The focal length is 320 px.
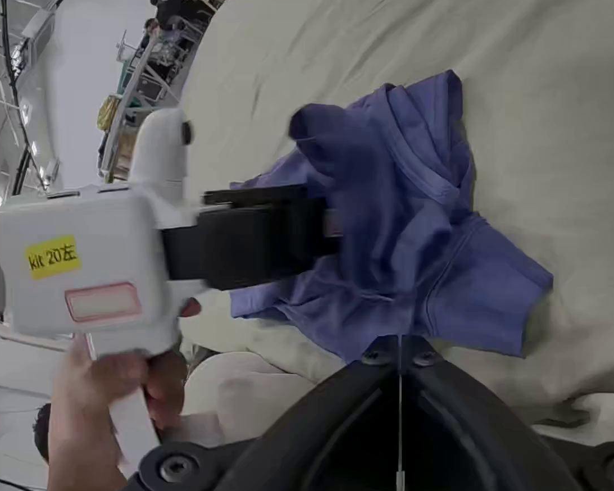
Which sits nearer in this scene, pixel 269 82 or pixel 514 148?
pixel 514 148

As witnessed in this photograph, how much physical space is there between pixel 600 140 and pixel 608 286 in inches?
3.17

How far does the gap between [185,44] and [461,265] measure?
7671 millimetres

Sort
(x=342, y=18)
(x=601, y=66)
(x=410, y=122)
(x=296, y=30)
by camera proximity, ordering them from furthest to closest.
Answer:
(x=296, y=30)
(x=342, y=18)
(x=410, y=122)
(x=601, y=66)

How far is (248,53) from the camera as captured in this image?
1.993 ft

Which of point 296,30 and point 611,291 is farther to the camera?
point 296,30

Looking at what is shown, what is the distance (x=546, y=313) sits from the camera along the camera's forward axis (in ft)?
0.438

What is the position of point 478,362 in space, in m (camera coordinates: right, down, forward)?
(0.095, 0.073, 0.161)

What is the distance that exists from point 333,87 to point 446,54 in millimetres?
142

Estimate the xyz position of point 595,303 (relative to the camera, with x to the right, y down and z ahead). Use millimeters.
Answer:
(140, 36, 113)

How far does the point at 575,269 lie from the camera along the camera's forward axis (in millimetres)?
123

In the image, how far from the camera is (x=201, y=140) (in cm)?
71.9

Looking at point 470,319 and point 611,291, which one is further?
point 470,319

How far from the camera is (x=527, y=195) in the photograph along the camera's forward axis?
0.486ft

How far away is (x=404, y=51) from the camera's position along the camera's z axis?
0.785 feet

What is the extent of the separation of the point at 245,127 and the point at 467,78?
1.278 ft

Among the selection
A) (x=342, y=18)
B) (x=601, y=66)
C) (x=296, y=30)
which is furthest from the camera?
(x=296, y=30)

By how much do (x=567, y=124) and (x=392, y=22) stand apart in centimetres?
21.4

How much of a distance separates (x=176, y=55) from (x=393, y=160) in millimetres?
7790

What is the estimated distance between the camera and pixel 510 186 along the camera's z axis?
0.518ft

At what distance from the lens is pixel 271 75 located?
0.467m

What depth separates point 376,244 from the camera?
0.669 ft

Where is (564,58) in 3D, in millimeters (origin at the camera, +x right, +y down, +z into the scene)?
(153, -115, 126)
